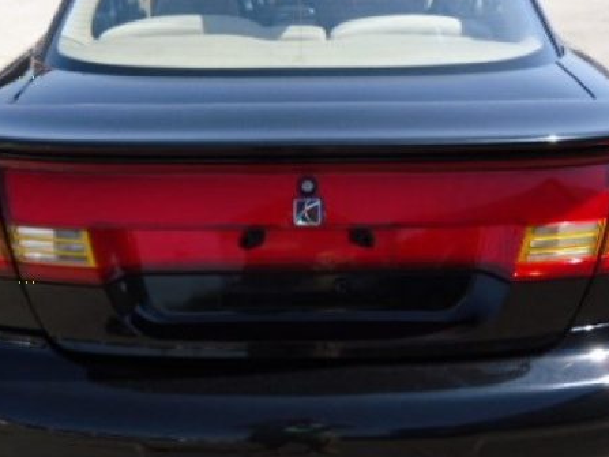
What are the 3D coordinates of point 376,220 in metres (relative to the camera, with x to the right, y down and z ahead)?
(0.15, -0.02, 1.73)

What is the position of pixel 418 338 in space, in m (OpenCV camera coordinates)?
(0.24, 0.23, 1.82)

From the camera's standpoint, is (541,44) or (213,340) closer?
(213,340)

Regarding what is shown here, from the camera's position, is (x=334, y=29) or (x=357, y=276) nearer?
(x=357, y=276)

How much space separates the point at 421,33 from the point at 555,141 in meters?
0.85

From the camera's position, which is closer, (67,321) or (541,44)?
(67,321)

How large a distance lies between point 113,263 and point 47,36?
1.04 meters

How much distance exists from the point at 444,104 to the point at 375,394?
63 cm

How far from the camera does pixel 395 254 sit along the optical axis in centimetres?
177

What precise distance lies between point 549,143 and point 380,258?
408 millimetres

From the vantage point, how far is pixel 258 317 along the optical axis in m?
1.81

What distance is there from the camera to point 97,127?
1751 millimetres

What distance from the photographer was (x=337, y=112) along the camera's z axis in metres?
1.79

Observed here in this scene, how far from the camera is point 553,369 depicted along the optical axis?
1810 mm

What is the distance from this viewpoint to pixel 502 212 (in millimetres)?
1749

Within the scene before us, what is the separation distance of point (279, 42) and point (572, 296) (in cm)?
108

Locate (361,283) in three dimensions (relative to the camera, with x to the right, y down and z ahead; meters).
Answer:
(0.12, 0.11, 1.80)

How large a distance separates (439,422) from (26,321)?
0.90m

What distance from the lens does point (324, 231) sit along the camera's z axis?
1741 millimetres

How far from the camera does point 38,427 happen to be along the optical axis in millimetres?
1773

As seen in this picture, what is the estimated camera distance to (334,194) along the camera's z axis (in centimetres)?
171
